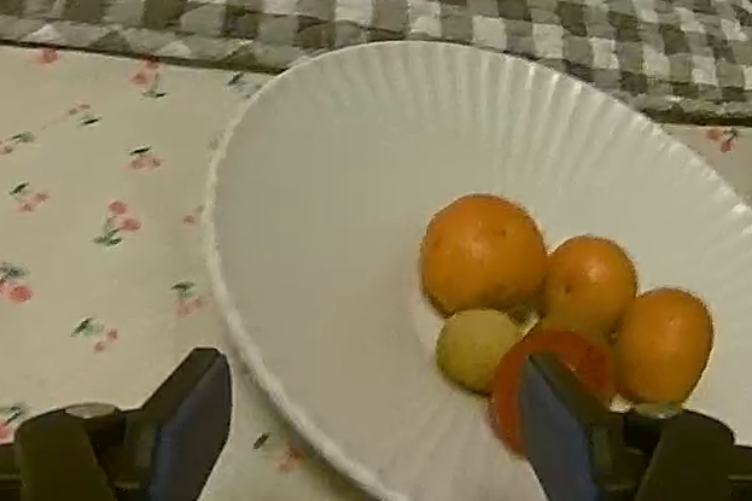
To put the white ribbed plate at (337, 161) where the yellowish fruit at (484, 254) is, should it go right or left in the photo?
right
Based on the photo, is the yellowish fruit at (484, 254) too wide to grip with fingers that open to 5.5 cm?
No
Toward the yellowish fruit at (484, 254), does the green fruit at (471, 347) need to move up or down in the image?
up
